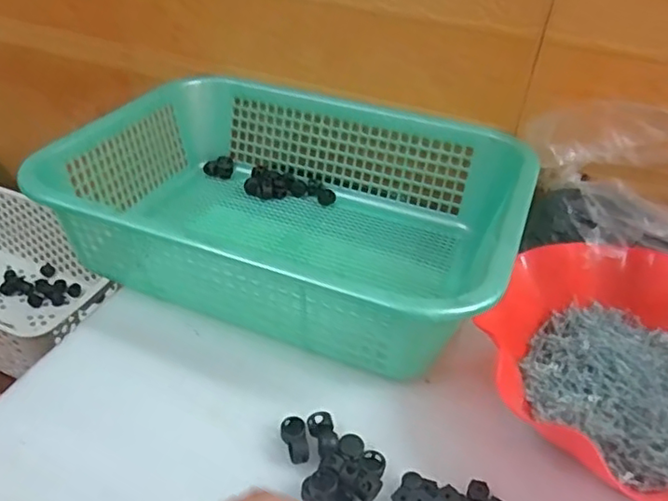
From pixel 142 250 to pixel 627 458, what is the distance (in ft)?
1.233

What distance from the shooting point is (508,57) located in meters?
0.565

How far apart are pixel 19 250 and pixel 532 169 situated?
28.19 inches

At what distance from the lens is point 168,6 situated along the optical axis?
692 millimetres

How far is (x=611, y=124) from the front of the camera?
52.6 centimetres

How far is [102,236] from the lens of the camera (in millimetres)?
485

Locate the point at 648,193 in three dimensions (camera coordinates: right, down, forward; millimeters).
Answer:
(290, -53, 579)

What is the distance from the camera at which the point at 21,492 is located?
14.65 inches

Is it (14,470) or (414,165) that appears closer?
(14,470)

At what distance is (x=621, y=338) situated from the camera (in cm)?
47.2

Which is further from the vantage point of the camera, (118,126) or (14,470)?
(118,126)

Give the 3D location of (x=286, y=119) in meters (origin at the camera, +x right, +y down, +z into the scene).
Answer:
(-0.052, -0.143, 0.661)

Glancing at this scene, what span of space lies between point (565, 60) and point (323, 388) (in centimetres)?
35.7

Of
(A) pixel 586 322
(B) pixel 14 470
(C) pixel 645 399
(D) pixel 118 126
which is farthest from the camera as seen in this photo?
(D) pixel 118 126

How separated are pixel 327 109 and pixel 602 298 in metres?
0.322

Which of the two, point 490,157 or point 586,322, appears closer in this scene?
point 586,322

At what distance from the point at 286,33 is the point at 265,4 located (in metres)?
0.038

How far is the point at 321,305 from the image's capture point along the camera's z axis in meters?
0.419

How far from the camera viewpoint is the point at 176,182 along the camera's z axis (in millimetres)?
654

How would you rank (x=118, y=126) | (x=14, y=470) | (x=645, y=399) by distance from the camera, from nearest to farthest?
(x=14, y=470)
(x=645, y=399)
(x=118, y=126)

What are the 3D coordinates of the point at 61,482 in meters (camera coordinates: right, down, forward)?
(-0.176, 0.150, 0.381)

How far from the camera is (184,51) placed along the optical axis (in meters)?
0.727

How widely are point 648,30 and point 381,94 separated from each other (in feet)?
0.865
